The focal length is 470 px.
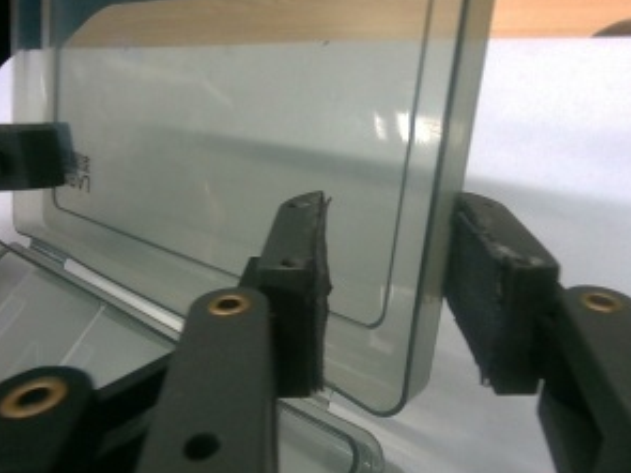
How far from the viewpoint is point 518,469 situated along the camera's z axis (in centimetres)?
11.3

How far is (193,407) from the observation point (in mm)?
53

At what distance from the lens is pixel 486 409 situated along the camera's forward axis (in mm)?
125

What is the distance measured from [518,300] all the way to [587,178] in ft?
0.334

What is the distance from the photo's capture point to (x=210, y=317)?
0.071m

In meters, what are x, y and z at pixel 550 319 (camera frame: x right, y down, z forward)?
(0.038, 0.013, 0.071)

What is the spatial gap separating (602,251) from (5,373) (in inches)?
8.15

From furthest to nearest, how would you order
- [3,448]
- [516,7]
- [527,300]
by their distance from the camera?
[516,7] → [527,300] → [3,448]

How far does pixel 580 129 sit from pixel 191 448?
0.551ft

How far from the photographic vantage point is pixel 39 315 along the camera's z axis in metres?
0.181

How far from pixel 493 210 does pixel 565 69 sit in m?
0.125

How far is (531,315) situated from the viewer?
0.237ft

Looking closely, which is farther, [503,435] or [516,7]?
[516,7]

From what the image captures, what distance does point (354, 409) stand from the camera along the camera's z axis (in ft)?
0.463

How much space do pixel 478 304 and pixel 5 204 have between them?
0.332 m

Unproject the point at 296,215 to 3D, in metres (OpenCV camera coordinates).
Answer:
(-0.004, -0.004, 0.096)

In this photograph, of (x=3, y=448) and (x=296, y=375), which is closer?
(x=3, y=448)

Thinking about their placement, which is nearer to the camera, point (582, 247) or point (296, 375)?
point (296, 375)

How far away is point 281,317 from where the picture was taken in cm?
7.6

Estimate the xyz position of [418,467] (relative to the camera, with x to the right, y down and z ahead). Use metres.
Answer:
(0.028, 0.063, 0.124)

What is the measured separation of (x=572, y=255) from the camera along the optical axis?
0.137 meters

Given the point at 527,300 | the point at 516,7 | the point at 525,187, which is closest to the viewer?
the point at 527,300
